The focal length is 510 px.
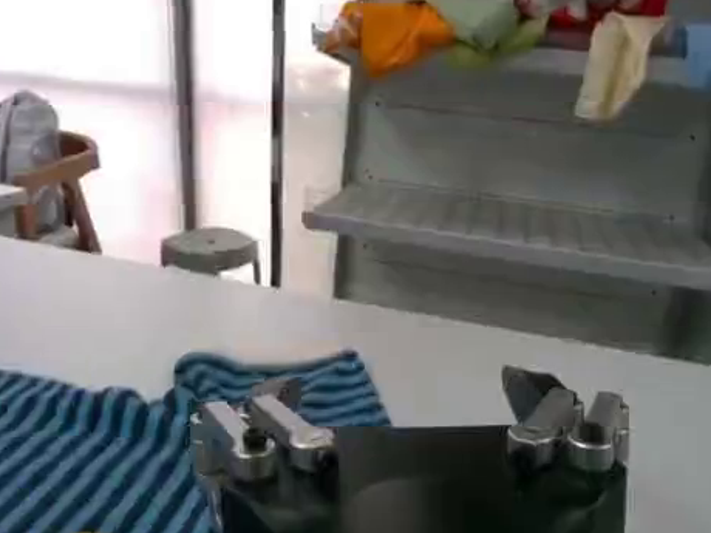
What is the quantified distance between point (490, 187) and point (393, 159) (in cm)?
27.5

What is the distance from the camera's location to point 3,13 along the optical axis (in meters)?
1.943

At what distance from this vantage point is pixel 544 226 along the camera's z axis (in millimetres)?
1137

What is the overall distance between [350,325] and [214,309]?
0.136 m

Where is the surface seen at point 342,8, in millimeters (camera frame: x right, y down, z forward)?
(-23, -489, 980)

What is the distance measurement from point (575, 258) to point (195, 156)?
138.9 cm

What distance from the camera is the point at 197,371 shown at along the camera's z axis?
38.7 cm

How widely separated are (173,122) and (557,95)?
129.5cm

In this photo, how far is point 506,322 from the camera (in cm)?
142.0

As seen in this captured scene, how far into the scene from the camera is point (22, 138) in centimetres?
156.7

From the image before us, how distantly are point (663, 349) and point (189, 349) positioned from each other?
4.232 feet

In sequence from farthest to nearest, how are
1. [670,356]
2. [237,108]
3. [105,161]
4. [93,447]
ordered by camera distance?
[105,161] > [237,108] > [670,356] > [93,447]

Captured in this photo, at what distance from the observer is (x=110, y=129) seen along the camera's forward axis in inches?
77.19

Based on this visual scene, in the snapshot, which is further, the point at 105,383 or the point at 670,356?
the point at 670,356

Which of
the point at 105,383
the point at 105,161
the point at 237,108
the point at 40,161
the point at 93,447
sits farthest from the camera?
the point at 105,161

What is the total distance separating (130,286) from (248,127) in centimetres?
130.7

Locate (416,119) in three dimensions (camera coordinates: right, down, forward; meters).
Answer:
(0.164, -0.388, 1.352)

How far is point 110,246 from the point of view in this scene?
6.990 feet

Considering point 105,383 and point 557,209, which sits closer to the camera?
point 105,383

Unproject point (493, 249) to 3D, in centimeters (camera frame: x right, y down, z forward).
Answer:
(28.1, -3.4, 101.8)

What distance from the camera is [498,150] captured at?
130.9 centimetres

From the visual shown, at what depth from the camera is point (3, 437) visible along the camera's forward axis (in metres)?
0.326
